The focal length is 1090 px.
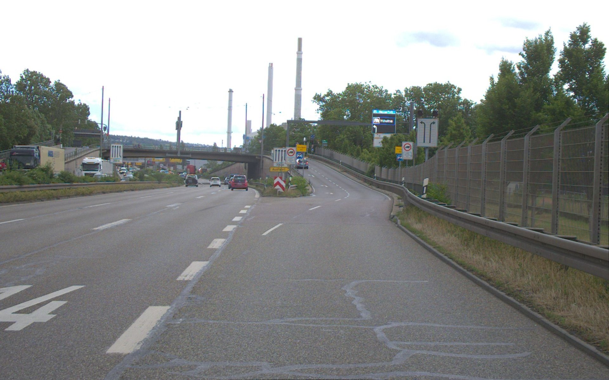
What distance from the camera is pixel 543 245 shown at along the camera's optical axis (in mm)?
14155

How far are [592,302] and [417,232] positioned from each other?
1496 cm

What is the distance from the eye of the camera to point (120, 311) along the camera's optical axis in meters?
11.3

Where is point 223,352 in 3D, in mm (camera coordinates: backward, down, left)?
(-8914, 1361, 649)

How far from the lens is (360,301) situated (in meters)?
12.5

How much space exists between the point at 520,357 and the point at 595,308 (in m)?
2.61

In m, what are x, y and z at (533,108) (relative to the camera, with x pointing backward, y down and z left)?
(-33.59, -2.40, -7.14)

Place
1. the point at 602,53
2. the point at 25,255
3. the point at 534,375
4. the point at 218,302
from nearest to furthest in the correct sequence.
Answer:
the point at 534,375, the point at 218,302, the point at 25,255, the point at 602,53

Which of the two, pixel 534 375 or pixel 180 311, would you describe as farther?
pixel 180 311

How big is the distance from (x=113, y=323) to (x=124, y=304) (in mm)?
1542

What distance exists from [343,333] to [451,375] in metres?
2.06

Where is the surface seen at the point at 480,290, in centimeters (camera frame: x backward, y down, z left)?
(-1383, 133, -227)

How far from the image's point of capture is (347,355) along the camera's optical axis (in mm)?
8728

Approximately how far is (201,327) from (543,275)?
17.4ft

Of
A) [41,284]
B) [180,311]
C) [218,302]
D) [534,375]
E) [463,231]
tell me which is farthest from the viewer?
[463,231]

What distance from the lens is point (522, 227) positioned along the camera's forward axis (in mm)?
17525

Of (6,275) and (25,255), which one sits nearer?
(6,275)

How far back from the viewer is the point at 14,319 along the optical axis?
10.7 m

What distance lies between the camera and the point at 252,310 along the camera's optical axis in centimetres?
1156

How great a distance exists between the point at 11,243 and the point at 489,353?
1498 cm

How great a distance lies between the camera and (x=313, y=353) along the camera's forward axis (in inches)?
350

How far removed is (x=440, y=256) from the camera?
19440mm
